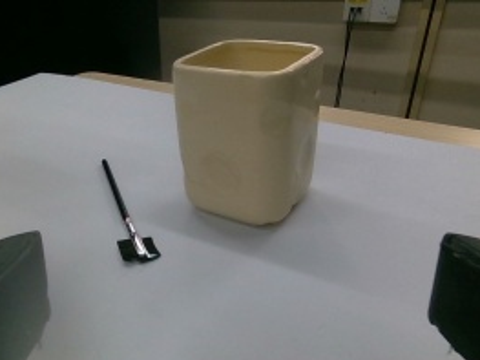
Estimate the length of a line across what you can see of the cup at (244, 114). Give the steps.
Actual size ≈ 13.5 cm
Opposite edges: (239, 222), (249, 40)
Size in the image = √((249 − 239)² + (222 − 40)²) = 182 px
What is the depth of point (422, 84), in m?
1.302
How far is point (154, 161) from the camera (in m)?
0.384
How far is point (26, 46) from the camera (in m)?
0.986
